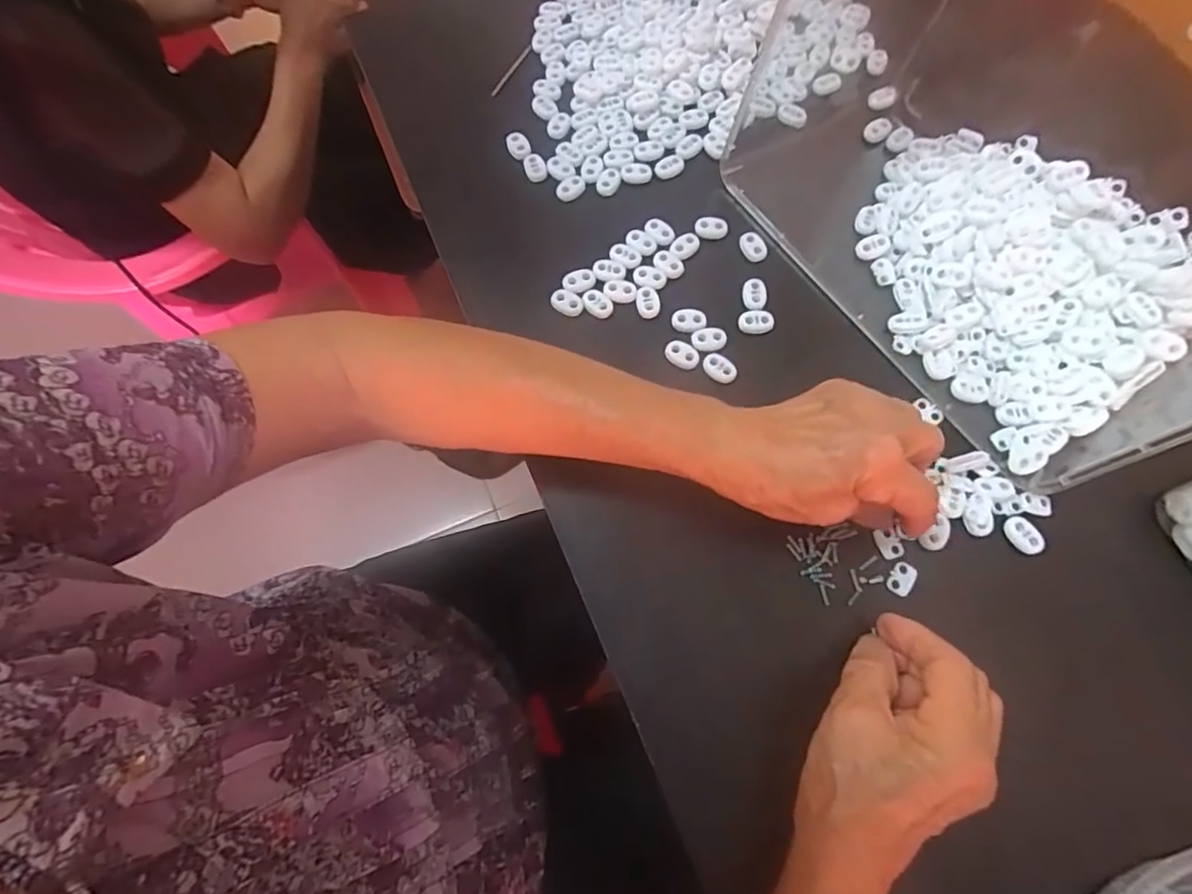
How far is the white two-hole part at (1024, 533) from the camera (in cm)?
33.2
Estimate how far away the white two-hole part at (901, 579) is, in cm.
32.7
